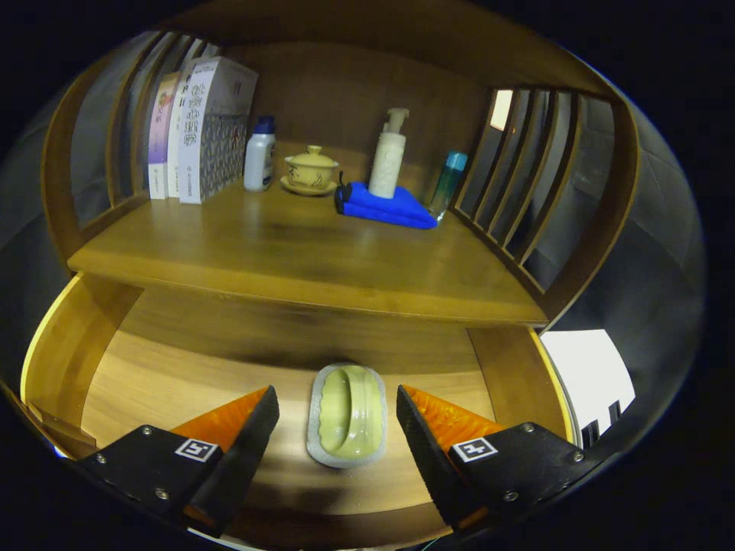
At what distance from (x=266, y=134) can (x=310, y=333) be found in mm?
310

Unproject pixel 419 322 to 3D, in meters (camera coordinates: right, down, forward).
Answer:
(0.042, 0.042, 0.193)

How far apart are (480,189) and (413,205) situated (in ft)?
0.531

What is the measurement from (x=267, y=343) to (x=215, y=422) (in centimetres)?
17.9

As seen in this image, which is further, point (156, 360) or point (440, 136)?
point (440, 136)

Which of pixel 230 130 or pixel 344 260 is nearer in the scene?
pixel 344 260

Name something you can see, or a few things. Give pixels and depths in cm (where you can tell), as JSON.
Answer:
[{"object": "teal bottle", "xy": [449, 184], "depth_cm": 37.9}, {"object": "wooden drawer", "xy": [70, 352]}, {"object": "countertop stand books", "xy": [200, 130], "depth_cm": 19.2}, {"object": "saucer", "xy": [308, 190], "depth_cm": 33.9}, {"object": "pump bottle", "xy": [390, 157], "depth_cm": 34.6}, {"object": "folded blue cloth", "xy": [385, 205], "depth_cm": 33.4}]

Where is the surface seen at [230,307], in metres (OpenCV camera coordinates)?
(-0.171, 0.045, 0.278)

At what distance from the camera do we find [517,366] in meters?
0.238

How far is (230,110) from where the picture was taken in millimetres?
234

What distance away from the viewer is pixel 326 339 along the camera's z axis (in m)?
0.283

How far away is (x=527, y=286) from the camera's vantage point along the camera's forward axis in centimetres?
27.7

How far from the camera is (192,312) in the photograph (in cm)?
25.2

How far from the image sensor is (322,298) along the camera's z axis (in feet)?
0.585

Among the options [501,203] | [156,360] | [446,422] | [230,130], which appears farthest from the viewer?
[501,203]

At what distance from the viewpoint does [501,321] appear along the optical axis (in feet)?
0.700

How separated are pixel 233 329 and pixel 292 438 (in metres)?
0.158

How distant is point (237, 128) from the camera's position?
28.7cm
